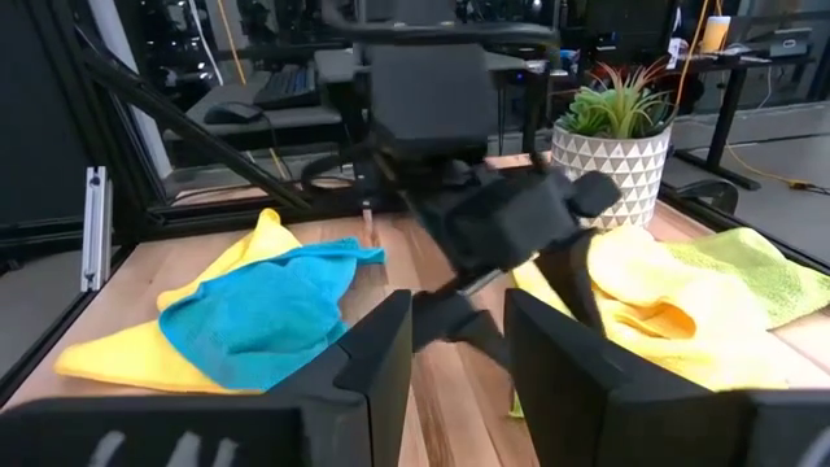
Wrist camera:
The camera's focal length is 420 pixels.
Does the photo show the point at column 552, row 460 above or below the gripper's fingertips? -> below
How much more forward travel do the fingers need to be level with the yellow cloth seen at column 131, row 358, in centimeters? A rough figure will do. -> 19
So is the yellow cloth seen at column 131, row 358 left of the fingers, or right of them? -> left
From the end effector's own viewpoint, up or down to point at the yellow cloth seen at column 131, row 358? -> down
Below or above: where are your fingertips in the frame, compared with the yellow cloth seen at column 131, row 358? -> above
